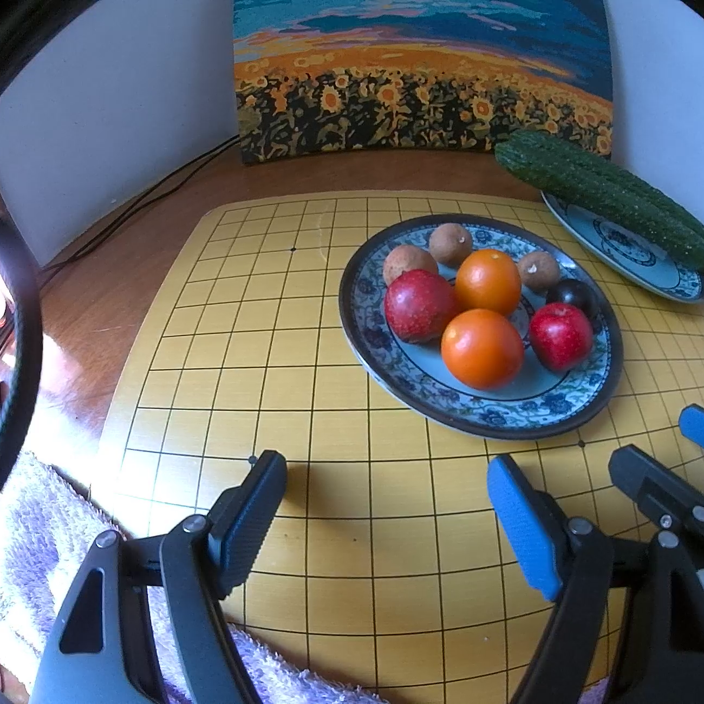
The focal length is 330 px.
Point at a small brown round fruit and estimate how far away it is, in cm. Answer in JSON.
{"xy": [406, 258], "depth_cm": 14.8}
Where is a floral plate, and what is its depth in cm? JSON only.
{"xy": [541, 404], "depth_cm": 13.1}
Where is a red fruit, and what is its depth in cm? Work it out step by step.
Location: (421, 304)
Endpoints: (393, 331), (445, 279)
Span in pixels = √((445 − 393)² + (331 − 279)²) = 74 px
Physical span ≈ 3.0 cm
Distance = focal length × physical span ÷ span in pixels = 330 × 3.0 ÷ 74 = 13.4 cm
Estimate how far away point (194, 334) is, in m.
0.157
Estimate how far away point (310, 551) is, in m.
0.104
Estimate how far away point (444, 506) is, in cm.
11.5
